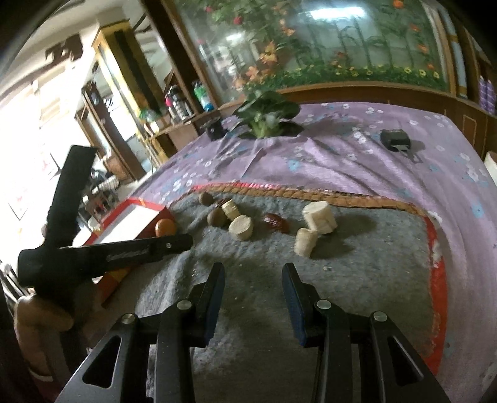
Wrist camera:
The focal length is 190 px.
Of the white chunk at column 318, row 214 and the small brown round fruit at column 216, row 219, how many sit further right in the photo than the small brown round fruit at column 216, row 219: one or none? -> one
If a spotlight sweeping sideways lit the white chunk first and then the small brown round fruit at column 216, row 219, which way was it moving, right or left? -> left
